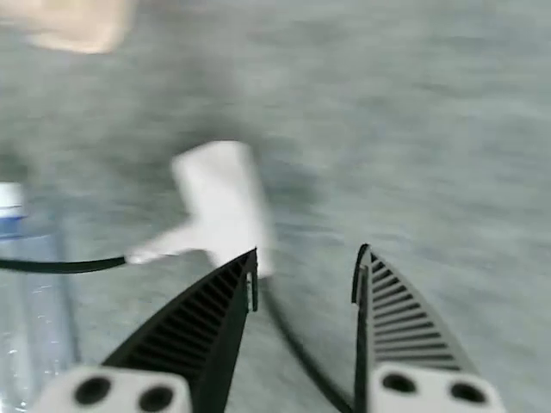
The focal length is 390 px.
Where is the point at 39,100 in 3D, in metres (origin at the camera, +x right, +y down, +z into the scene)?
(-0.132, -0.060, 0.218)

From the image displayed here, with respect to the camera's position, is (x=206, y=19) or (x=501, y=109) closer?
(x=501, y=109)

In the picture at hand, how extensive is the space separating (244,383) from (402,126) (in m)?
0.13

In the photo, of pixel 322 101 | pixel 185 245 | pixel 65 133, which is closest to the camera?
pixel 322 101

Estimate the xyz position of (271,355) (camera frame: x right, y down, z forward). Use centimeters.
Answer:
(-0.2, 6.7, 17.7)

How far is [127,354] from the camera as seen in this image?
0.269ft

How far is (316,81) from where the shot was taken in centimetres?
15.3

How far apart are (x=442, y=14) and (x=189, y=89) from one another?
10.5cm

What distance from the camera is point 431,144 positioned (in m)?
0.14

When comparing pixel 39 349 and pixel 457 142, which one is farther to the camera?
pixel 39 349

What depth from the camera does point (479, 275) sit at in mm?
137

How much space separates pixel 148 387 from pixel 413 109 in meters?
0.12

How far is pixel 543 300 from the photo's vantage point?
13.0 centimetres

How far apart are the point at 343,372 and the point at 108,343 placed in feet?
0.42

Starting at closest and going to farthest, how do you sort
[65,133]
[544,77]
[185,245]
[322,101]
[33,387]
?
[544,77] → [322,101] → [185,245] → [65,133] → [33,387]

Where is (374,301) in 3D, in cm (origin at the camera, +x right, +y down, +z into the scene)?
(2.4, 2.3, 9.7)

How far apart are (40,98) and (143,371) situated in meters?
0.20

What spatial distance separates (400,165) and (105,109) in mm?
144

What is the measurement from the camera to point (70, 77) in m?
0.21

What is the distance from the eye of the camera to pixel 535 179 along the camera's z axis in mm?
128

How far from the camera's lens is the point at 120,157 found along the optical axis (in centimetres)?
19.3

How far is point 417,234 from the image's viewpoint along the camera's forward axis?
0.14 m

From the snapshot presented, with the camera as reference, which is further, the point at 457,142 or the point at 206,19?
the point at 206,19
